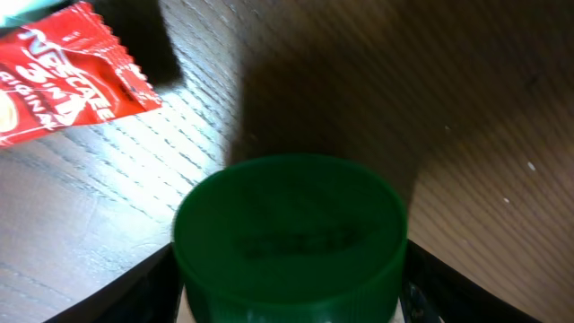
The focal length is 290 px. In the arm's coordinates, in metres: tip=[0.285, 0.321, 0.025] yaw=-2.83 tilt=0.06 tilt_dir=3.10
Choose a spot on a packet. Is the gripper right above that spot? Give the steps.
Packet: at (74, 84)
Spot straight below the gripper: (280, 204)
Offset right in the image ≈ -0.062 m
Offset up in the image ≈ 0.055 m
Image right, in the arm's axes = (cos(yaw), sin(yaw)) = (cos(-2.83), sin(-2.83)) = (-0.952, -0.307)
Image up, in the arm's axes = (-sin(yaw), cos(yaw)) = (0.307, -0.952)
Move = offset right · image right + offset up · image up = -0.062 · (-0.952, -0.307) + 0.055 · (0.307, -0.952) = (0.076, -0.033) m
New position = tip + move = (0.285, 0.321) + (0.076, -0.033) = (0.361, 0.288) m
Length of the move = √(0.076² + (-0.033)²) = 0.083 m
Lined up (within 0.02 m)? 0.083 ≥ 0.02, so no
